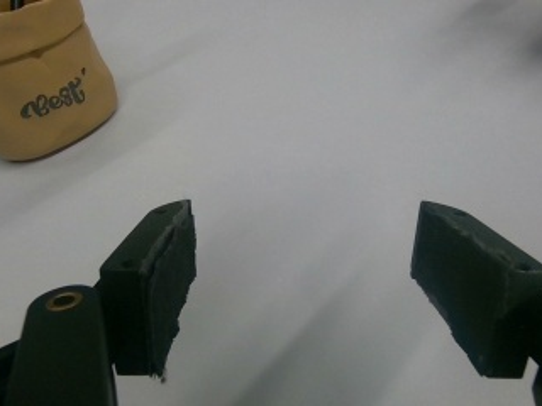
> What's the depth of the spot at pixel x=300, y=208 in this frame? (Unit: cm)
About 19.5 centimetres.
> What distance separates the spot at pixel x=470, y=296 from the camera? (Unit: cm)
Looks like 7.7 centimetres.
> distance camera the spot at pixel x=276, y=332
(Unit: cm)
15.7 centimetres from the camera.
> For this image, determine the depth of the spot at pixel x=0, y=68. (Unit: cm)
About 16.9 centimetres from the camera.
> The spot at pixel x=204, y=290 nearer to the lens than the spot at pixel x=439, y=21?
yes
> Find the depth of the spot at pixel x=453, y=215. (Unit: cm)
Its depth is about 8.8 centimetres.
> The spot at pixel x=204, y=290 from the spot at pixel x=439, y=21, distance? (Unit: cm)
Close to 30.0 centimetres.
